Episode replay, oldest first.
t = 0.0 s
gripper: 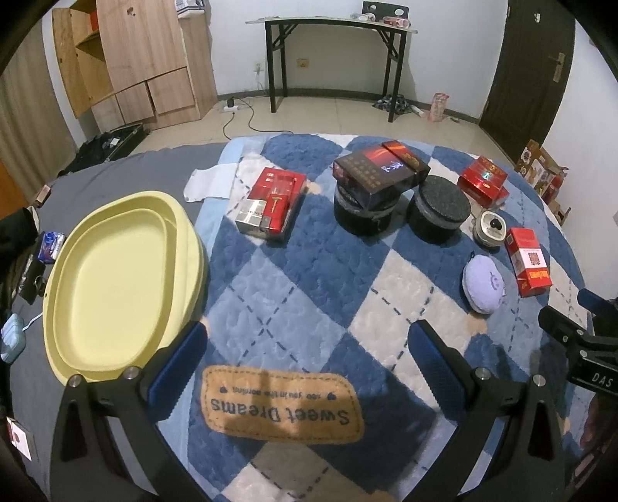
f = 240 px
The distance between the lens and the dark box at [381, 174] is 21.3 cm.
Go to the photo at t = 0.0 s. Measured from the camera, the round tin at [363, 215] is 23.2 cm away.
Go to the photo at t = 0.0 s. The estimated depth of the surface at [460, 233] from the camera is 25.8 cm.
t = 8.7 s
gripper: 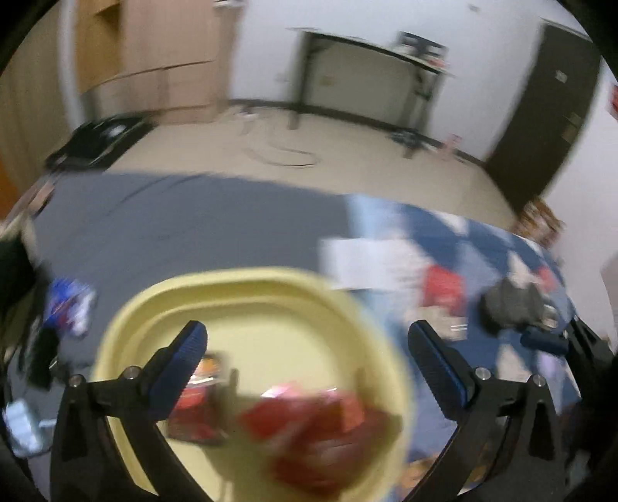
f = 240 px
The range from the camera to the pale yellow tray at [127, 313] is 17.2 cm.
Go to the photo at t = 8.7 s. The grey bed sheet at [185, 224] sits 27.5 cm from the camera.
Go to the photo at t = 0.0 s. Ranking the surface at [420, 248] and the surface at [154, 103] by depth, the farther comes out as the surface at [154, 103].
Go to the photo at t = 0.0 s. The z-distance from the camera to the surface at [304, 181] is 27.9 cm.
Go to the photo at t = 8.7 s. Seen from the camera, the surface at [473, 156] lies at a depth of 193.8 cm.
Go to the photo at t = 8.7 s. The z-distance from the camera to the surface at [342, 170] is 129.2 cm.
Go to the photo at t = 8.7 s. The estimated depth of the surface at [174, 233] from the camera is 26.5 cm.
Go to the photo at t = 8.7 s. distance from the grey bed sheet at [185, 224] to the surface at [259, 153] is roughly 111.8 cm
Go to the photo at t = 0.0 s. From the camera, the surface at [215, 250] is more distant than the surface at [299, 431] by 9.0 cm.
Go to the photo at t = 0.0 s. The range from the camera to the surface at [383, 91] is 165.6 cm.
